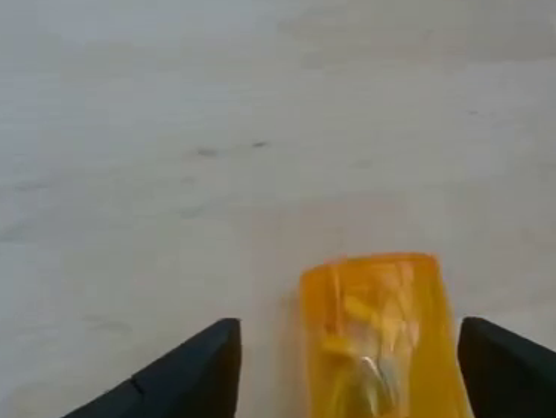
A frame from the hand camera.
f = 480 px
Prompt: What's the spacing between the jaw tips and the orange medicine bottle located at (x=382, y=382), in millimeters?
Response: 13 millimeters.

